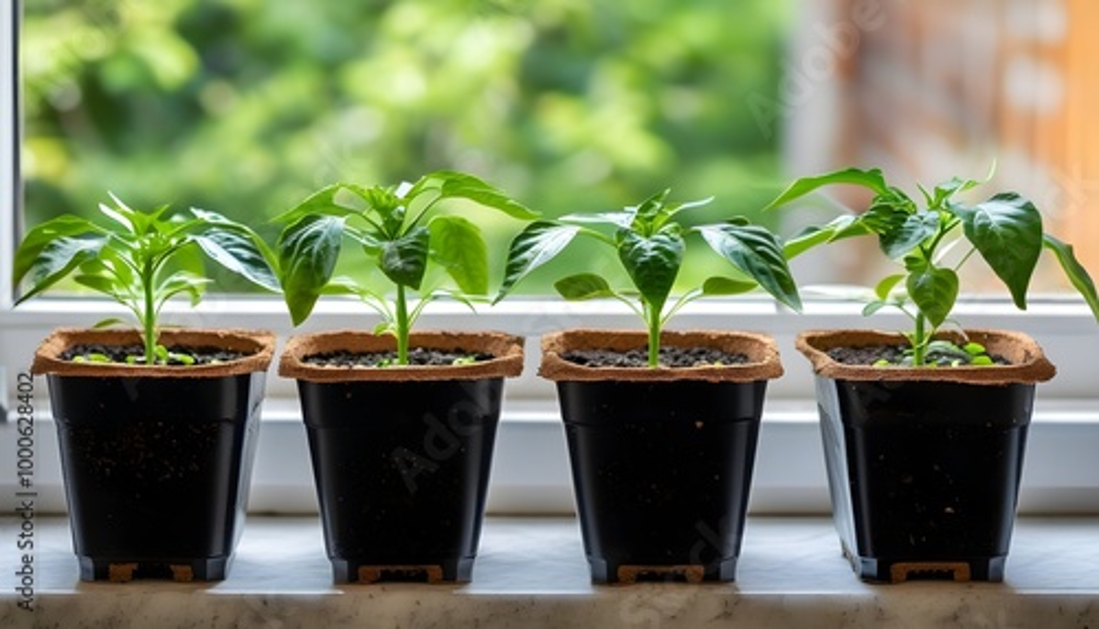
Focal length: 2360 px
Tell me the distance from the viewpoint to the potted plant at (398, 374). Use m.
Close to 0.969 m.

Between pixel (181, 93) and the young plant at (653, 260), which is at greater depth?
Pixel (181, 93), I'd say.

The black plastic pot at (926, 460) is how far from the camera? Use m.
It's roughly 0.974 m from the lens.

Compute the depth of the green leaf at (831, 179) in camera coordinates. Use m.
The camera is 0.982 m from the green leaf at (831, 179).

